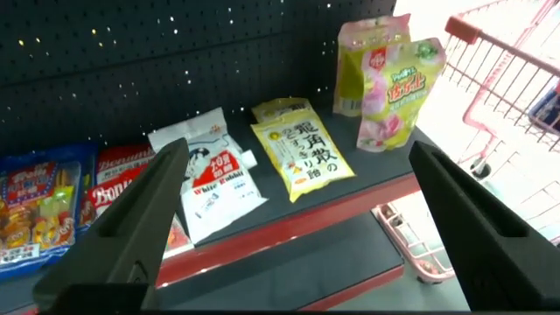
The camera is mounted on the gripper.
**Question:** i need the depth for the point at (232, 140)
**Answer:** It's 0.525 meters away.

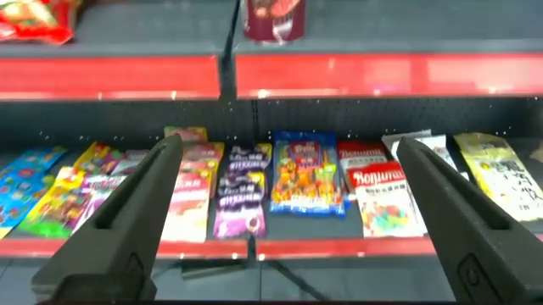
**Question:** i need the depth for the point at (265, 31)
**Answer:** It's 0.266 meters away.

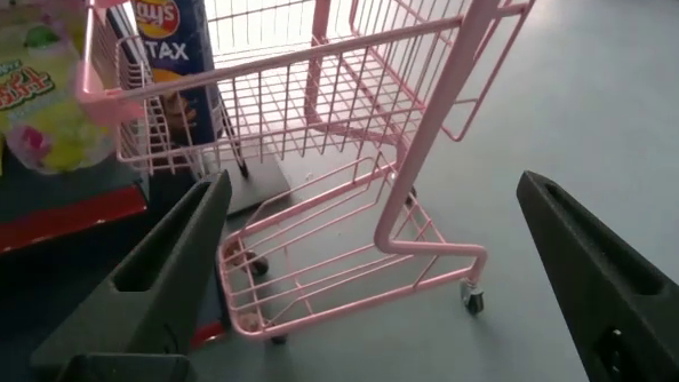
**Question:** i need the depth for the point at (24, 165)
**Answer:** It's 0.573 meters away.

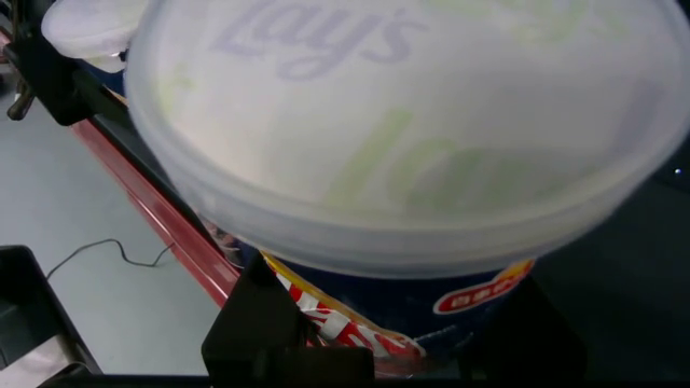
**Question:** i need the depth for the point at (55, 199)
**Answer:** It's 1.625 meters away.

